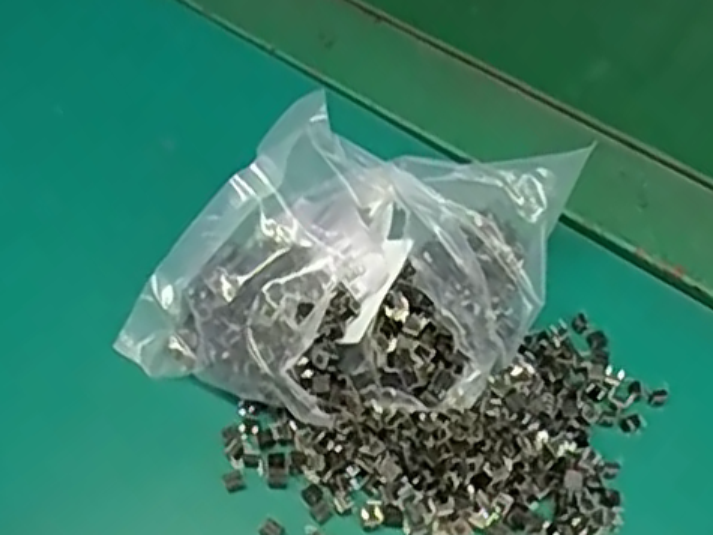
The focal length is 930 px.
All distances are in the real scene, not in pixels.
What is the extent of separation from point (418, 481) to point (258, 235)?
0.331 feet

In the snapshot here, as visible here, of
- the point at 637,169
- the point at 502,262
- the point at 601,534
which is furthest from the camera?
the point at 637,169

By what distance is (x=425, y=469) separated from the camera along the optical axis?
316 millimetres

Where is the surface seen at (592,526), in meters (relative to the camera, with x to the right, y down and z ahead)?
(0.078, 0.086, 0.307)

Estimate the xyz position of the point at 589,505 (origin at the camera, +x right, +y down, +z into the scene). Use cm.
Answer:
(7.8, 7.9, 31.0)

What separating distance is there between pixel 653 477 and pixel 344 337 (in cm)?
11.9

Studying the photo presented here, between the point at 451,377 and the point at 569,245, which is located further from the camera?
the point at 569,245

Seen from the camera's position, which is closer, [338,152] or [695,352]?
[338,152]

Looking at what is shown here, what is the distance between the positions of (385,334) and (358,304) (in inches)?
0.62

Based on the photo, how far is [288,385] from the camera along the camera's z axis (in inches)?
12.40

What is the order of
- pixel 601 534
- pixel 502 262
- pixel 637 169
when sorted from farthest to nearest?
pixel 637 169
pixel 502 262
pixel 601 534

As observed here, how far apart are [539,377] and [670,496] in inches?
2.34

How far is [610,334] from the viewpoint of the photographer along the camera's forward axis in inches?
14.03

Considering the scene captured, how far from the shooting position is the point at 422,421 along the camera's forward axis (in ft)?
1.055

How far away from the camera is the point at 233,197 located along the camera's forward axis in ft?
1.084

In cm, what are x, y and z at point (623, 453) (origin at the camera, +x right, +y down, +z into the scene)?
(9.4, 6.5, 32.7)

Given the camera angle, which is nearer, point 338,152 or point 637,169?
point 338,152

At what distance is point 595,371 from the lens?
13.56 inches

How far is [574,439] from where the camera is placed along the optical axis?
0.326 metres

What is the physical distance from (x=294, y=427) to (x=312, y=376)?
2.0 cm

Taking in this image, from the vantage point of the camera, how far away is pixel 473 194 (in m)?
0.368

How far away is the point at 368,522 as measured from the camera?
31.2 centimetres

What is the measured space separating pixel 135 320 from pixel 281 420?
66 millimetres
